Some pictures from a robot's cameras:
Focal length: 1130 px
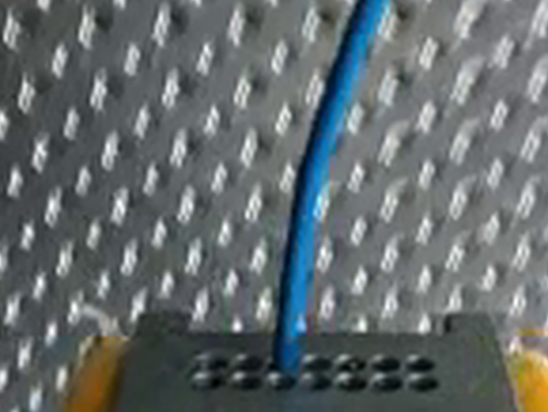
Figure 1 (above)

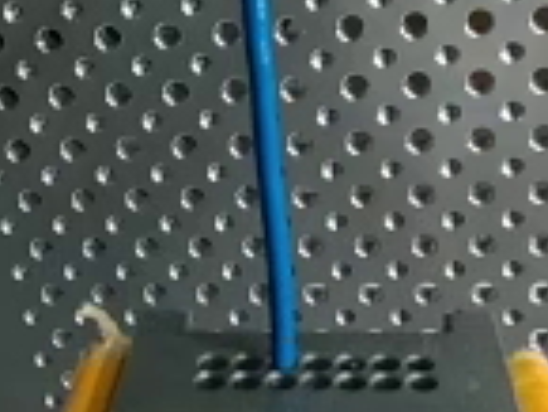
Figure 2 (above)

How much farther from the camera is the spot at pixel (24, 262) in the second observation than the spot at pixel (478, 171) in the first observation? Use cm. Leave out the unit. 10
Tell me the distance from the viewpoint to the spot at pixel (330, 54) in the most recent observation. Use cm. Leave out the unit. 37
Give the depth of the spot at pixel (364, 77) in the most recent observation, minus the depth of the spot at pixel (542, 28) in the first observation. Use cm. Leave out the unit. 7
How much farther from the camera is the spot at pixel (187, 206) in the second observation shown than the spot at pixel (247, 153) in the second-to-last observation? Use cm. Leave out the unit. 8
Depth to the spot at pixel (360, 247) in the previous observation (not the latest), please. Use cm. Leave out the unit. 34
